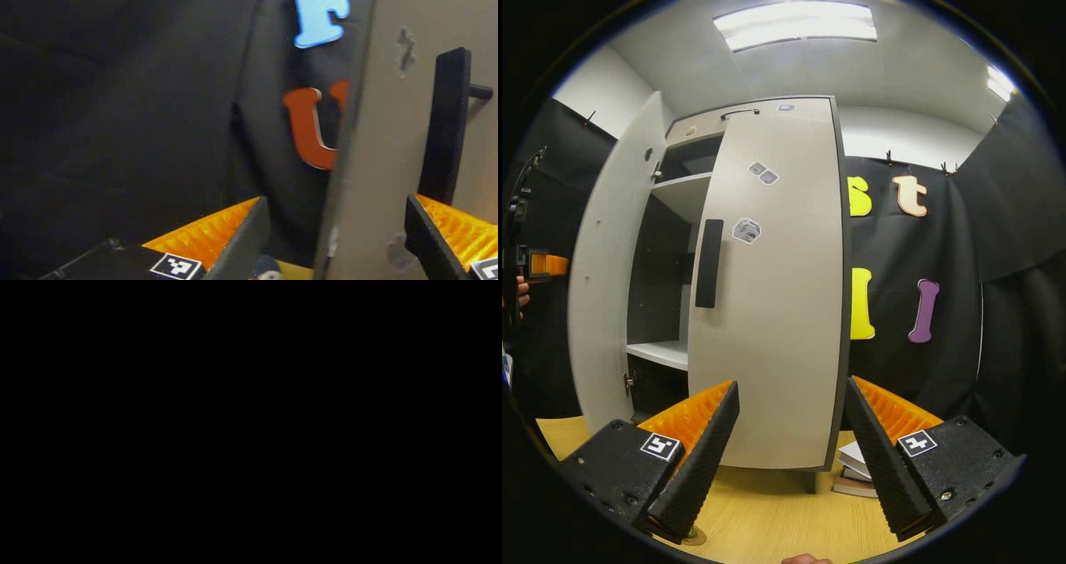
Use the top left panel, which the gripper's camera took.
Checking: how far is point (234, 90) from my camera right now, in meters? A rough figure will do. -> 1.04 meters
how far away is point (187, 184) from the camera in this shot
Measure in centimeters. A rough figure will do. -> 91 centimeters
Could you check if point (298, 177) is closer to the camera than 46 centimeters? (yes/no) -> no
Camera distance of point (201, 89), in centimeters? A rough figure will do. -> 87 centimeters
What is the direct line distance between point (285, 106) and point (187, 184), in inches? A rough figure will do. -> 18 inches
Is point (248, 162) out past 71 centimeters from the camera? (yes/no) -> yes
